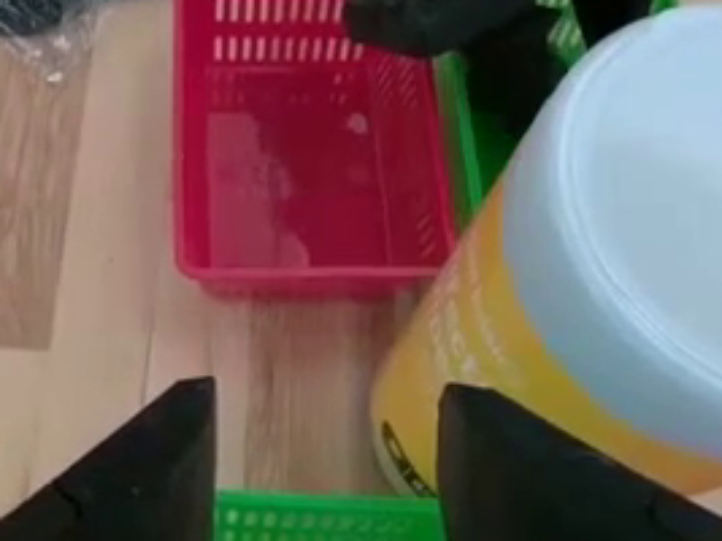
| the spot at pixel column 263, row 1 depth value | 41.3 cm |
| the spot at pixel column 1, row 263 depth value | 38.0 cm |
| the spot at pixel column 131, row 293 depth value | 38.7 cm |
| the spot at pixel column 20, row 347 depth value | 36.7 cm |
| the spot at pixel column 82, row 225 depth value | 39.4 cm |
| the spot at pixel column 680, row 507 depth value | 7.6 cm |
